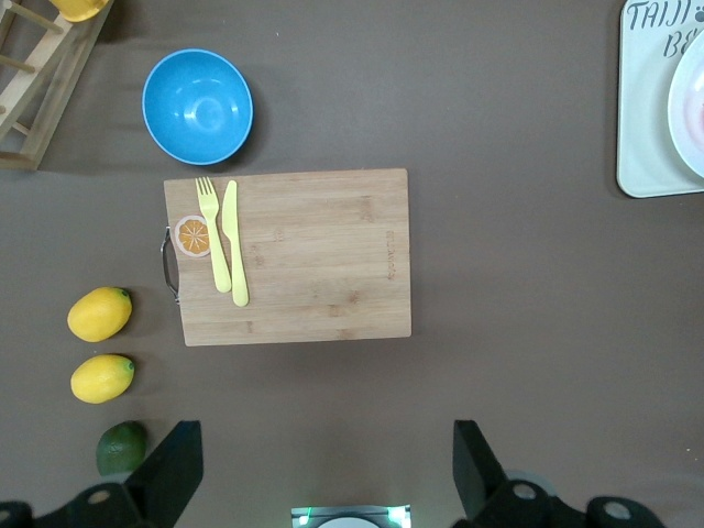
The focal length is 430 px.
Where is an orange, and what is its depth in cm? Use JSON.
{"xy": [191, 230], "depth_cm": 58.1}
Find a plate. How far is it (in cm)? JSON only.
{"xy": [685, 101], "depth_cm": 56.3}
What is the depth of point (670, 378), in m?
0.642
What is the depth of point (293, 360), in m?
0.633
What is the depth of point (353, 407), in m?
0.649
